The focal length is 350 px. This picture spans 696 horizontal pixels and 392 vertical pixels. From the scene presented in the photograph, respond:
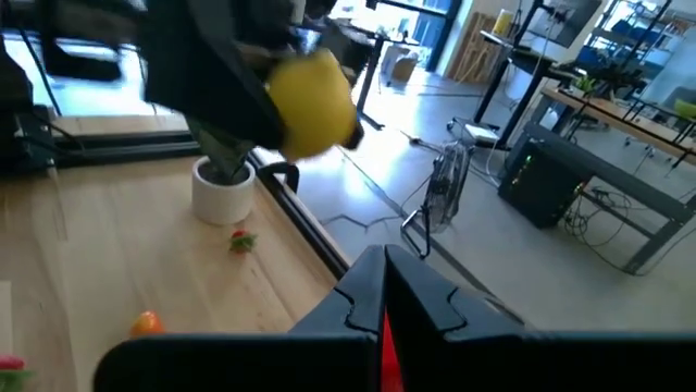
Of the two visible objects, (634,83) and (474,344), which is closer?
(474,344)

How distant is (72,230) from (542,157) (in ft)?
9.191

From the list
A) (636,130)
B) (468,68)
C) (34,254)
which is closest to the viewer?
(34,254)

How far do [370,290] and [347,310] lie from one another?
1.0cm

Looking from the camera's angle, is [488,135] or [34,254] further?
[488,135]

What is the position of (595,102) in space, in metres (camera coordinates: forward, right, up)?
(2.560, 1.768, 0.681)

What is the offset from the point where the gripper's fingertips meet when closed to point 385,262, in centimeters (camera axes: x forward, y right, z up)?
(-1.9, -0.3, 0.1)

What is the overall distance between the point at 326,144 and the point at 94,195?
1.793 feet

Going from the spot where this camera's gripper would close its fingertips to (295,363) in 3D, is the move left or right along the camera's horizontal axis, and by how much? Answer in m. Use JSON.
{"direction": "left", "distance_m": 0.016}

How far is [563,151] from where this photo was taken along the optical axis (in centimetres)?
257.8

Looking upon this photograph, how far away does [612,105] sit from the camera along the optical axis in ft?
8.670

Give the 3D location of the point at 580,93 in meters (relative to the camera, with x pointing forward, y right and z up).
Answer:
(2.718, 1.757, 0.799)

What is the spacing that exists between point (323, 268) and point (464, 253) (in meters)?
1.745

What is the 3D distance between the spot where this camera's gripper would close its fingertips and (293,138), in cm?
6.9

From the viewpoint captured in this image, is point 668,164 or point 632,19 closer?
point 668,164

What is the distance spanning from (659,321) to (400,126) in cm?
239.7

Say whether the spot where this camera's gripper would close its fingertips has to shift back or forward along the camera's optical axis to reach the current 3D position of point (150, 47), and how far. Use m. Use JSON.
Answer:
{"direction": "forward", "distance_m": 0.047}

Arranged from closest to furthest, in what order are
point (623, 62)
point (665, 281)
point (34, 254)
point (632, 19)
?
point (34, 254) → point (665, 281) → point (623, 62) → point (632, 19)

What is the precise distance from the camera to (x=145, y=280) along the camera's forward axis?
444 millimetres

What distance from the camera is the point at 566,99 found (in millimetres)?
2599

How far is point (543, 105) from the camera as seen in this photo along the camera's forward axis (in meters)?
2.866

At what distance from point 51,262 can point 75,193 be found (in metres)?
0.141

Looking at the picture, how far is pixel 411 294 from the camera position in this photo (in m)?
0.072

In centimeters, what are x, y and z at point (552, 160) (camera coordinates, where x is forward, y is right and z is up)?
(254.3, 144.1, 25.4)

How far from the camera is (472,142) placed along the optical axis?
3359 mm

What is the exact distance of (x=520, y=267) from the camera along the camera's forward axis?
7.059ft

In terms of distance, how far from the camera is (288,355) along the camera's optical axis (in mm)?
34
